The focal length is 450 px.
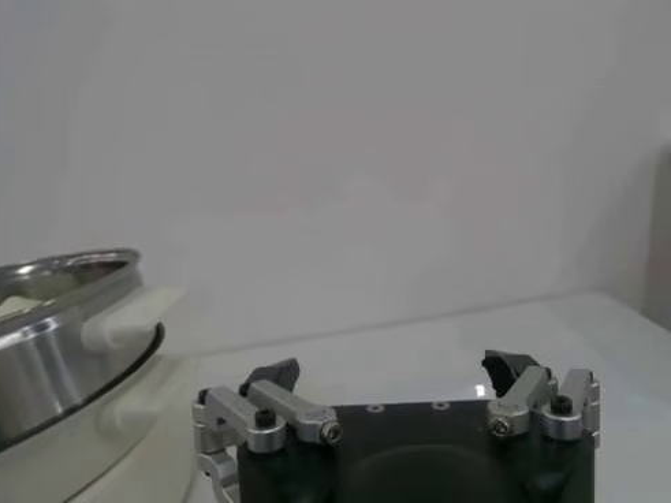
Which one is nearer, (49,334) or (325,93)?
(49,334)

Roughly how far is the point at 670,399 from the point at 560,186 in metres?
0.335

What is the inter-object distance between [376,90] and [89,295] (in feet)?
1.430

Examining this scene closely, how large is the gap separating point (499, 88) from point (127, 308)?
20.98 inches

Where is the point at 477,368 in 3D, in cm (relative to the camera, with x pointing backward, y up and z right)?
(-53.3, -14.1, 17.2)

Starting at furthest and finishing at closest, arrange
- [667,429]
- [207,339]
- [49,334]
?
[207,339] → [667,429] → [49,334]

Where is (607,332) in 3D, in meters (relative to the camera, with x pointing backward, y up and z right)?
(-0.551, -0.104, 0.348)

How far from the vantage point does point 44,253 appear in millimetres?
659

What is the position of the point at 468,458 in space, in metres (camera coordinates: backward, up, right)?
(-0.129, -0.061, 0.039)

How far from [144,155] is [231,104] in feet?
0.446

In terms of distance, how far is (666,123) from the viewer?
62.7 centimetres

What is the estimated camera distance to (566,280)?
0.682 metres

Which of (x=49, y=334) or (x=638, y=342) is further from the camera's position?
(x=638, y=342)

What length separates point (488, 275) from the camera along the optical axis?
2.218 ft

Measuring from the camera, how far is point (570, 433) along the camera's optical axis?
0.439 feet

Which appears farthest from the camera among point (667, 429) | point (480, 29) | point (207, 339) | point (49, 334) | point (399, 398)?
point (207, 339)

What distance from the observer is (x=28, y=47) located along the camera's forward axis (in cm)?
58.9

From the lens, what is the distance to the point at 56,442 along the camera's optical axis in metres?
0.305

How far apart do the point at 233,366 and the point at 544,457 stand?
0.574 meters

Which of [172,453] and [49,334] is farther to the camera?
[172,453]

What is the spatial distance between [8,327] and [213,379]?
1.197 ft

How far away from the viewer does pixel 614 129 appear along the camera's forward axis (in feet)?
2.055

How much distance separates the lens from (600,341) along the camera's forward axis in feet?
1.759
